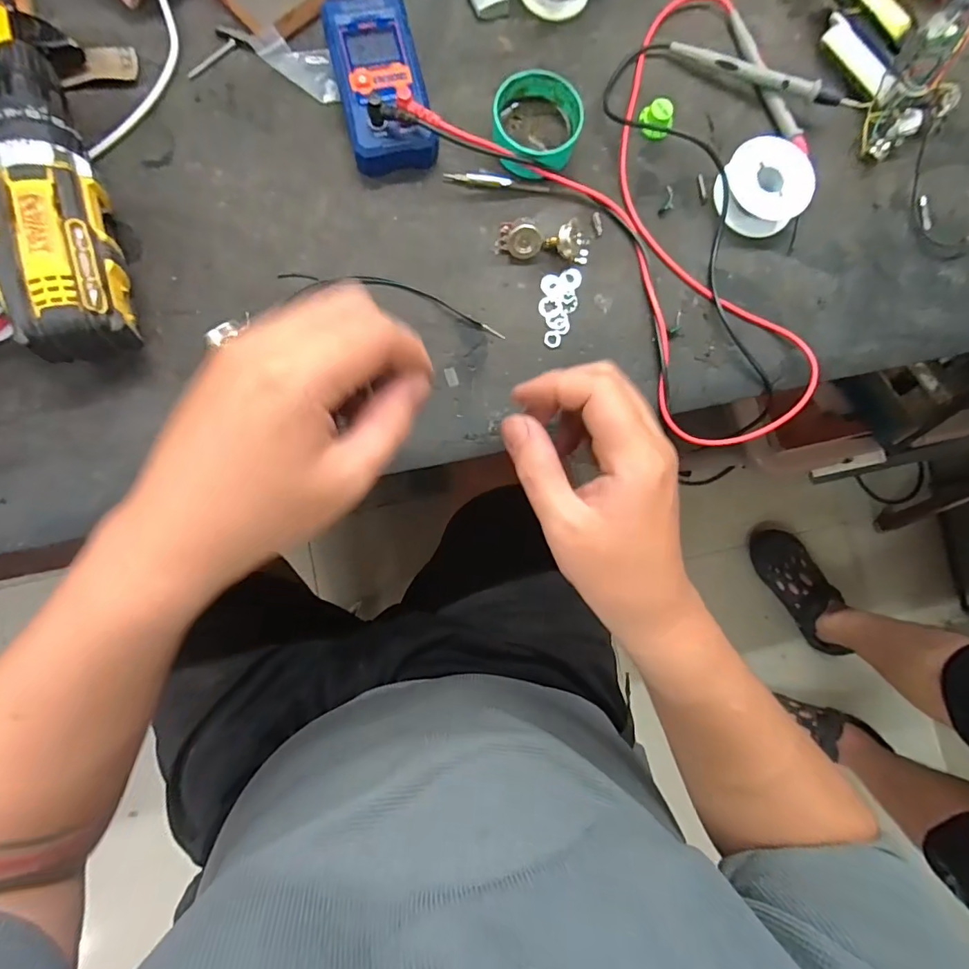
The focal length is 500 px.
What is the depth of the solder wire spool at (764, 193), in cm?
35.9
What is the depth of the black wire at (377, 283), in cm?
34.0
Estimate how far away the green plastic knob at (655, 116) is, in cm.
36.2
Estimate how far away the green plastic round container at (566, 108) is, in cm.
34.8
